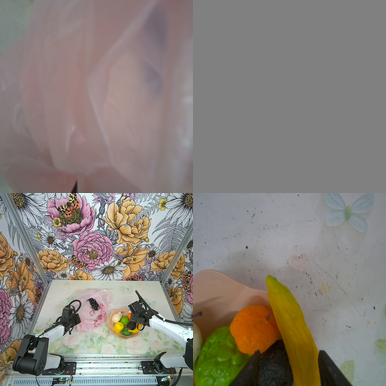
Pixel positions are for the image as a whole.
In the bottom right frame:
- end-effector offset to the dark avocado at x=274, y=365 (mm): left by 16; down by 35; forward by 15
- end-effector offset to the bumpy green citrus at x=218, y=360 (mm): left by 72; down by 19; forward by 11
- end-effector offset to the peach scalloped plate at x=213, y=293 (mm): left by 96; up by 27; forward by 65
